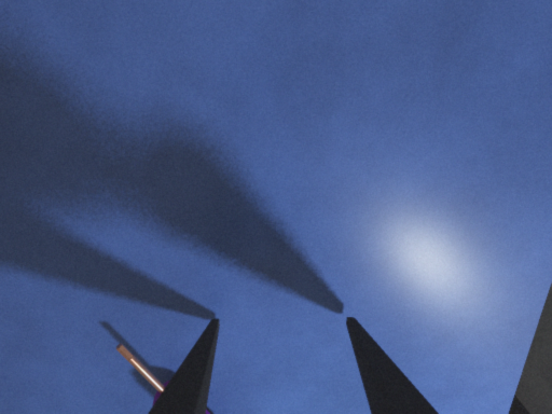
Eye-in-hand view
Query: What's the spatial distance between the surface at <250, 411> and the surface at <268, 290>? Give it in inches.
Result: 4.2in.
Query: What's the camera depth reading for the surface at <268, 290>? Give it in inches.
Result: 6.1in.
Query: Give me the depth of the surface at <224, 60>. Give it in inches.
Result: 4.2in.
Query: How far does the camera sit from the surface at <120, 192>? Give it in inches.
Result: 5.0in.
